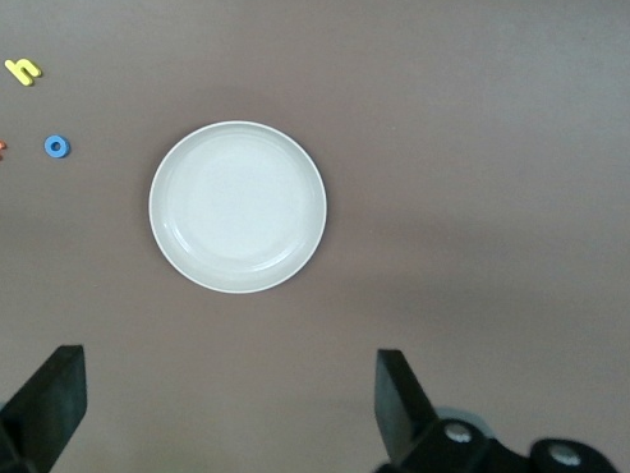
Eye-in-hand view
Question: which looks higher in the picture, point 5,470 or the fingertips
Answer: the fingertips

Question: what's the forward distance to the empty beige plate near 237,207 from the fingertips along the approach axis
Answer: 16 inches

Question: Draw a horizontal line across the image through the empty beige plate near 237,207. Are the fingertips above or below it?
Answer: below

